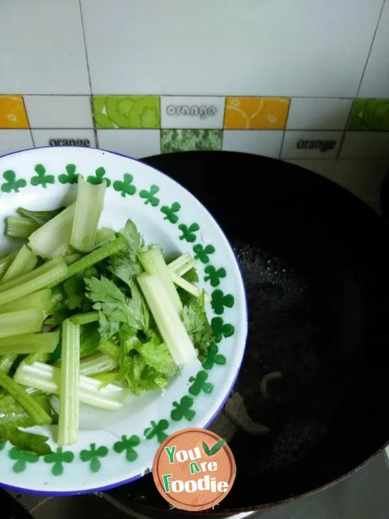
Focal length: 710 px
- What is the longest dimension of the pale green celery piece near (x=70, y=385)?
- ~2.8 in
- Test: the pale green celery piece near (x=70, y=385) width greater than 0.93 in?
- nope
